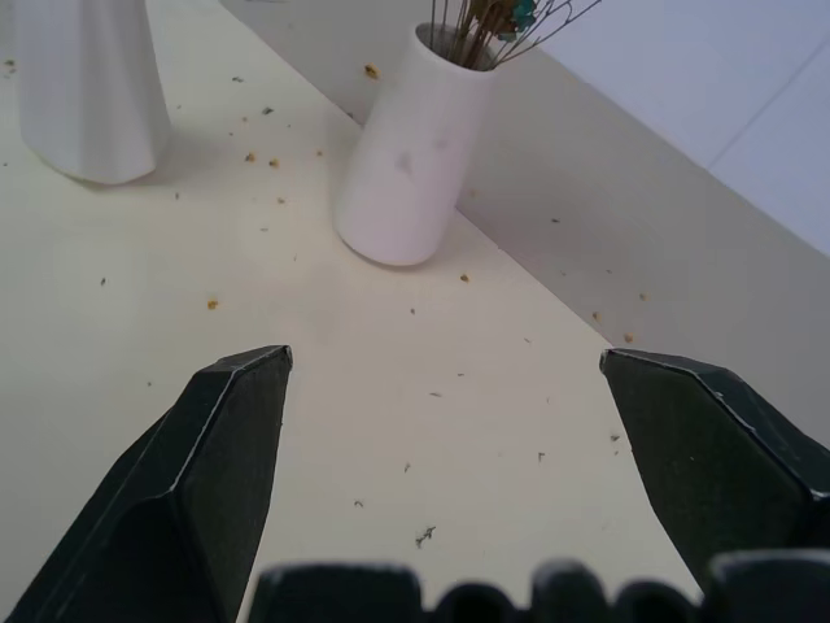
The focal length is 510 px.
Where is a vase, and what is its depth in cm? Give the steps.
Position in the image: (410, 158)
Edges: (365, 127), (465, 169)
Apparent span = √((465 - 365)² + (169 - 127)²) = 108 px
Actual span ≈ 6.6 cm
Depth = focal length · actual span / apparent span = 510 · 6.6 / 108 = 31.2 cm
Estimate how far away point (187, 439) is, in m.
0.064
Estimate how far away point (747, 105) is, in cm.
58.0
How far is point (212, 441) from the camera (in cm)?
6.5
